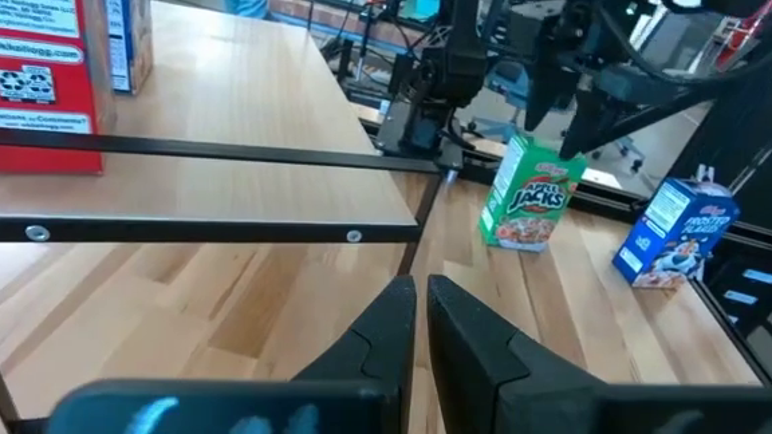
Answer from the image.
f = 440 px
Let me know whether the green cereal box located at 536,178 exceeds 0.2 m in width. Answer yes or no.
no
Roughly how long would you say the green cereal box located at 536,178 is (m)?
0.13 m
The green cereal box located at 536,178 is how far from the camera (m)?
0.46 m
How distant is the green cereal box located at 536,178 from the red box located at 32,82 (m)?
0.41 m
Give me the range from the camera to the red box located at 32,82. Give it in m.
0.17 m
